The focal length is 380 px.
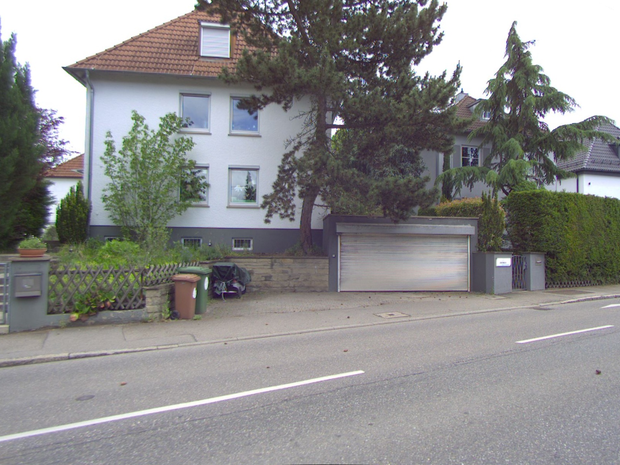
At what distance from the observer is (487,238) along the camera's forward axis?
44.0 ft

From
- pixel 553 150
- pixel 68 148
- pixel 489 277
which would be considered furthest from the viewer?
pixel 553 150

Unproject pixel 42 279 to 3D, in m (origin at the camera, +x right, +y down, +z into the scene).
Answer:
(-4.88, 0.84, 7.24)

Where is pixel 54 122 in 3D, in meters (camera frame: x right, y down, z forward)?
(-9.39, -3.91, 14.64)

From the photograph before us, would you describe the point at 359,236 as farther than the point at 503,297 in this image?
Yes

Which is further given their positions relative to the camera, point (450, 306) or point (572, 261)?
point (572, 261)

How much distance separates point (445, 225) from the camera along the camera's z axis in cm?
1327

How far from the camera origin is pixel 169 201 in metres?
14.6

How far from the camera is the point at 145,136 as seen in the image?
14.7 m

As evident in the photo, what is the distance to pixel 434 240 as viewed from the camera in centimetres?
1353

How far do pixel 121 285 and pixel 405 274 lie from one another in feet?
29.5

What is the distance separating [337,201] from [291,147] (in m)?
3.01

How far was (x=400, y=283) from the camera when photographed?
527 inches

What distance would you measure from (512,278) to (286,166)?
10.0 meters

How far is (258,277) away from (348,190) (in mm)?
4295

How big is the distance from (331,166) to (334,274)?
161 inches

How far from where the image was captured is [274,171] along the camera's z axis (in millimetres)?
15056

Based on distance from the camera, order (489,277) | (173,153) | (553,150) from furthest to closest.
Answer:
1. (553,150)
2. (173,153)
3. (489,277)

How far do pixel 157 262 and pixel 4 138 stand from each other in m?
5.47

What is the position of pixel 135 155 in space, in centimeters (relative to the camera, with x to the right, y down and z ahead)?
(-640, -273, 1446)

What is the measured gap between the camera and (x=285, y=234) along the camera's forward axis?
49.2ft

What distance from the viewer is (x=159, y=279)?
8.66 metres
